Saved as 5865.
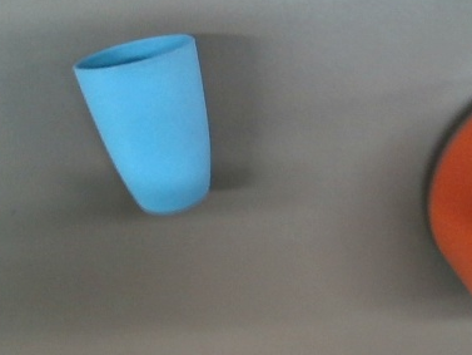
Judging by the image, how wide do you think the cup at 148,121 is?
7.2 cm.
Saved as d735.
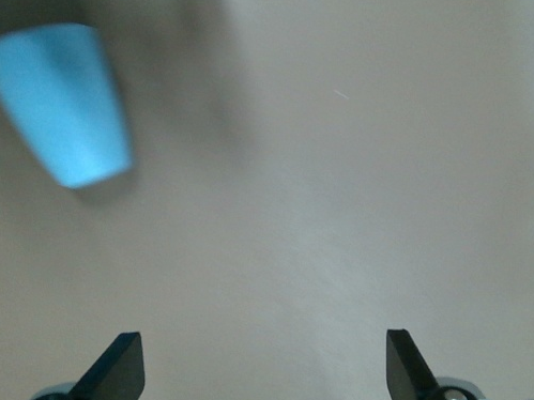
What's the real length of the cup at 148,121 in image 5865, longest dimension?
11.7 cm.
